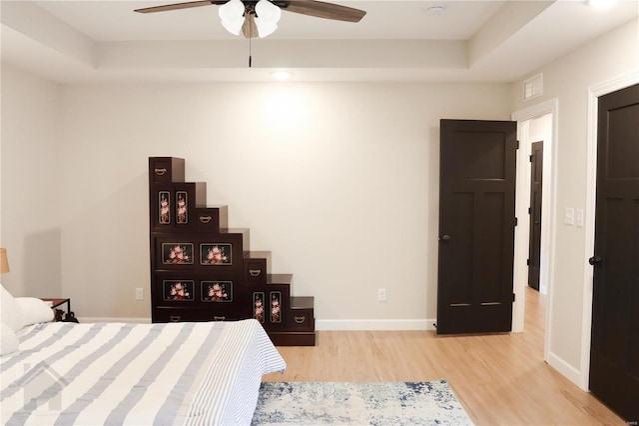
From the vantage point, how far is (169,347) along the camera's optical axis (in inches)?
92.4

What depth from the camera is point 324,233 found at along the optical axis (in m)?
4.40

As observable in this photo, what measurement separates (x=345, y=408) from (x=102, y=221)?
3.07m

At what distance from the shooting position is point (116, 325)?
269 cm

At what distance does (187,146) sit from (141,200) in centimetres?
72

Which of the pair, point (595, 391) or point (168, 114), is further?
point (168, 114)

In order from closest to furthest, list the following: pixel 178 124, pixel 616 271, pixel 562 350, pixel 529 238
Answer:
pixel 616 271 < pixel 562 350 < pixel 178 124 < pixel 529 238

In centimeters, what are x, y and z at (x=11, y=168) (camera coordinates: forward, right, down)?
(369, -259, -37)

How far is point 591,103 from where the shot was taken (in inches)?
118

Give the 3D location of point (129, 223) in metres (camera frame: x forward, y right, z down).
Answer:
(4.41, -1.91, 0.11)

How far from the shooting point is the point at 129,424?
1612 millimetres

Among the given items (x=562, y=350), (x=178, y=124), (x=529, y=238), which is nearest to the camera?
(x=562, y=350)

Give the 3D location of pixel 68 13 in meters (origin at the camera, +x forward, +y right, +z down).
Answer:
(3.20, -1.83, -1.45)

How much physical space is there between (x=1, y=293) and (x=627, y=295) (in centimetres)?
369

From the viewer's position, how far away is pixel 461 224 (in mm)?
4188

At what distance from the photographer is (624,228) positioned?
8.95 feet

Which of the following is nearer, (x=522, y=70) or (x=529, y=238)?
(x=522, y=70)

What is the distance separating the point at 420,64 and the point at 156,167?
2.50 metres

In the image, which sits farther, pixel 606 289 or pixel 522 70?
pixel 522 70

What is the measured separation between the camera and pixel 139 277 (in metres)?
4.46

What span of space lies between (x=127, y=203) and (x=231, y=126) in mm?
1298

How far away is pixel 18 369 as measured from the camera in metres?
2.04

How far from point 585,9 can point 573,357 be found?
2348 millimetres
